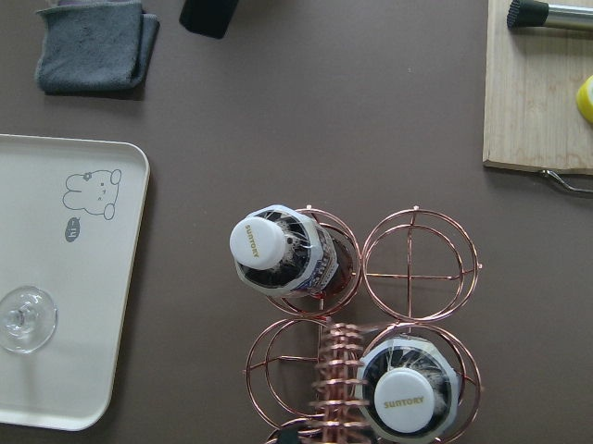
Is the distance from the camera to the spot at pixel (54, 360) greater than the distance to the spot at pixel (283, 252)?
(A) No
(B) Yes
B
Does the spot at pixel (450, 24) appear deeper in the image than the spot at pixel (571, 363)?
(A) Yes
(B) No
A
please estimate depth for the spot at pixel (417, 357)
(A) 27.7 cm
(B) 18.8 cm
A
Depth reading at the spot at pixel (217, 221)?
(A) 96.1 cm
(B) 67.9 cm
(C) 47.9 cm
C
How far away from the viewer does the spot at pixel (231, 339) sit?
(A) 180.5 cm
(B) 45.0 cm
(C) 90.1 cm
B
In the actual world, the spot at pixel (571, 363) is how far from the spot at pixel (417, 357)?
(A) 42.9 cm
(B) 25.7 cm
B
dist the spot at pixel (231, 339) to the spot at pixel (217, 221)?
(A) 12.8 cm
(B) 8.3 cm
A
